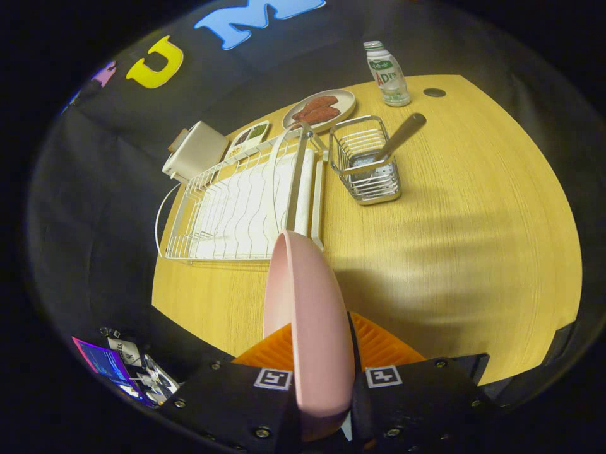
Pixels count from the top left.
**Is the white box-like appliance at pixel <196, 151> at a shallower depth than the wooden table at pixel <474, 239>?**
No

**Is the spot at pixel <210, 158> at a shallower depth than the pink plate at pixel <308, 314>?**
No

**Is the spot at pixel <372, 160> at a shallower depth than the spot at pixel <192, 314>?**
Yes

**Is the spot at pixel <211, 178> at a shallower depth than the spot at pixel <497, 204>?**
No

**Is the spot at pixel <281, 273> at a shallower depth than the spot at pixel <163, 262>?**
Yes

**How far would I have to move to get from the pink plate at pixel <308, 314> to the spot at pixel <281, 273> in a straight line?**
~13.9 centimeters

